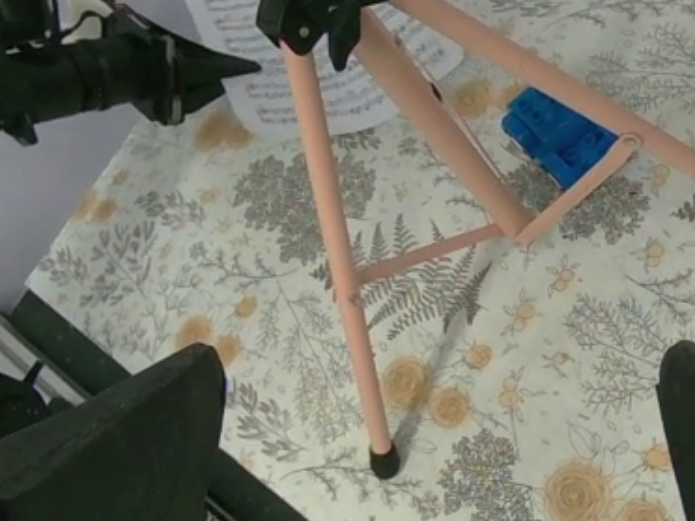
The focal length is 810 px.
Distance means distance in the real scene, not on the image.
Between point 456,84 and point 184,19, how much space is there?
40.9cm

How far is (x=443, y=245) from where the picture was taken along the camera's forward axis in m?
0.498

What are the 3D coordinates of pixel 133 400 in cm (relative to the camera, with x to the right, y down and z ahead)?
(-2.9, 1.9, 11.4)

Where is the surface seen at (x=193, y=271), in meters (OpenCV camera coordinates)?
(-0.133, 0.010, 0.735)

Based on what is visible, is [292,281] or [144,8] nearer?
[292,281]

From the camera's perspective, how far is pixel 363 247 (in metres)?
0.642

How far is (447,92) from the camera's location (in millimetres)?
665

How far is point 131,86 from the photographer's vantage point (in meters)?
0.698

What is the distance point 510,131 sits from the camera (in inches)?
22.93

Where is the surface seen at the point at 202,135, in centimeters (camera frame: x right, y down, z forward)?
(-13.9, -12.3, 81.7)

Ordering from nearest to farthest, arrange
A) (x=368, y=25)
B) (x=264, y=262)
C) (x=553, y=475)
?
(x=368, y=25) < (x=553, y=475) < (x=264, y=262)

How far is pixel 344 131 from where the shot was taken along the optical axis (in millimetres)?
708

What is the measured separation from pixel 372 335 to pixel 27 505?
1.694ft

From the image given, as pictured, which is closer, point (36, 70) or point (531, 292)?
point (531, 292)

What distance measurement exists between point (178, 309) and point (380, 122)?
9.38 inches

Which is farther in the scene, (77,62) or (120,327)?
(120,327)

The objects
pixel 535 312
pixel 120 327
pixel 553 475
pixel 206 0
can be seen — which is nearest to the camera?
pixel 553 475

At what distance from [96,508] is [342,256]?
0.326 m

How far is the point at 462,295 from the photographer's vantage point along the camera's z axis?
0.571 metres

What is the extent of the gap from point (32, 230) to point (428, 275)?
0.502m

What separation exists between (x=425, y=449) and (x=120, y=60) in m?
0.403

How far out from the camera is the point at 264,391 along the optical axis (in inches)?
24.89

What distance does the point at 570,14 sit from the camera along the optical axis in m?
0.631
